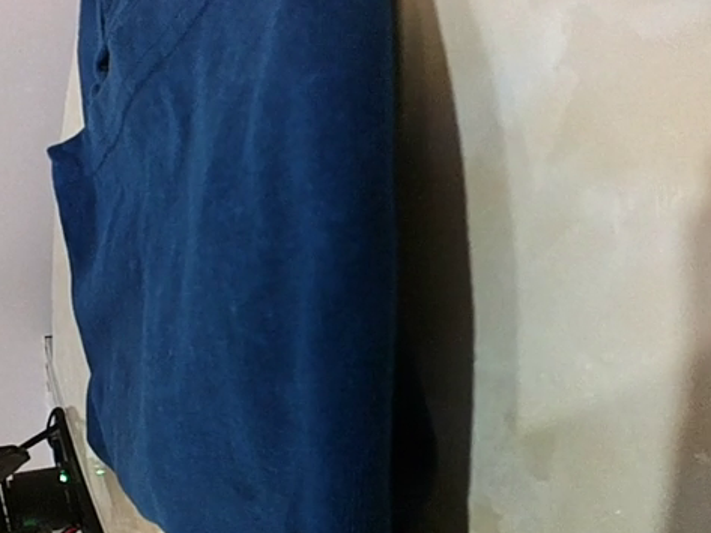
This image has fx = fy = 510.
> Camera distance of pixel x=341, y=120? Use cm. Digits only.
8.5
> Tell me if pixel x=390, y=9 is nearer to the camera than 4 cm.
Nope
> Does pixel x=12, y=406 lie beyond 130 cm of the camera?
Nope
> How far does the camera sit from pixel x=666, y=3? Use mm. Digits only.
53
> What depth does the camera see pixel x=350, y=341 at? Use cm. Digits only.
8.5
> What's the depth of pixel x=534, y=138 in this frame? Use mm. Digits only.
70
